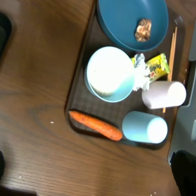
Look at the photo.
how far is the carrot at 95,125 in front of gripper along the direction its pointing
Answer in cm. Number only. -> 25.0
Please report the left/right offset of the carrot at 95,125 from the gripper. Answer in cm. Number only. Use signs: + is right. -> 1.3
